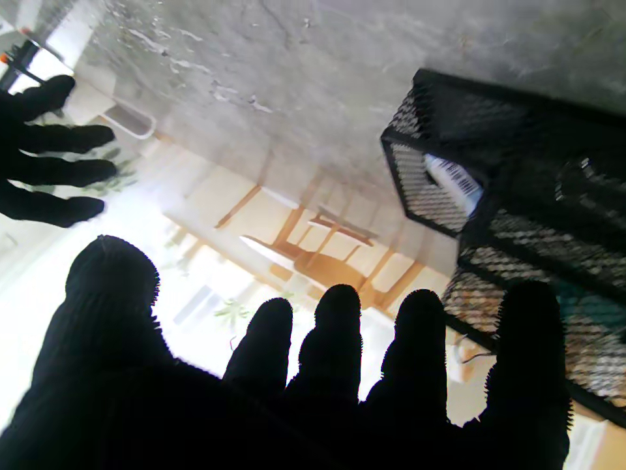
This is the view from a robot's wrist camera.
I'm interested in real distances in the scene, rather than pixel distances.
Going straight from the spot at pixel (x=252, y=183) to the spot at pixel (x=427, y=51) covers 70.4 centimetres.
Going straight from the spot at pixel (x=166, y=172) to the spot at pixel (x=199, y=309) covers 40.9 centimetres.
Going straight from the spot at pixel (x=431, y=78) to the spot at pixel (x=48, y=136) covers 27.9 centimetres.
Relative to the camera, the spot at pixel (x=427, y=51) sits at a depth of 15.9 centimetres.
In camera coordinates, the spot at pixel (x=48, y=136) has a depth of 27.5 centimetres.
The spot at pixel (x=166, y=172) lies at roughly 92.5 centimetres from the camera.
